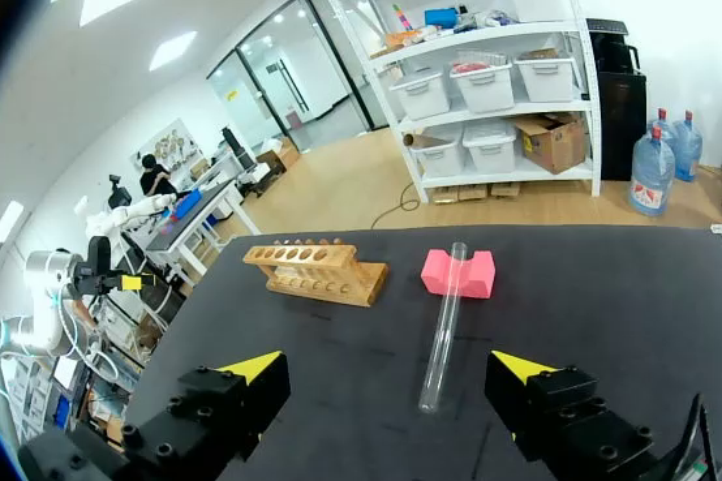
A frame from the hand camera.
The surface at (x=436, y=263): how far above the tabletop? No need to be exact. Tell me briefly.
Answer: Its height is 4 cm.
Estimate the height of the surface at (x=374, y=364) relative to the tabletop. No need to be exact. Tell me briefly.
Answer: Its height is 0 cm.
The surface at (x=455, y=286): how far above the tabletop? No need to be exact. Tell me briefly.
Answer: Its height is 2 cm.
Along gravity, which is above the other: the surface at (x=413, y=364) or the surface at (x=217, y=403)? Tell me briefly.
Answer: It's the surface at (x=217, y=403).
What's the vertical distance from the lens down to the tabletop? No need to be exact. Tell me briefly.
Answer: The camera is at 28 cm.
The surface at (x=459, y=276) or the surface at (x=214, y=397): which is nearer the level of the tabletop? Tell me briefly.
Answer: It's the surface at (x=459, y=276).
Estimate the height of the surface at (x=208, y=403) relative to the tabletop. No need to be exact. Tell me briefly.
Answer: Its height is 23 cm.
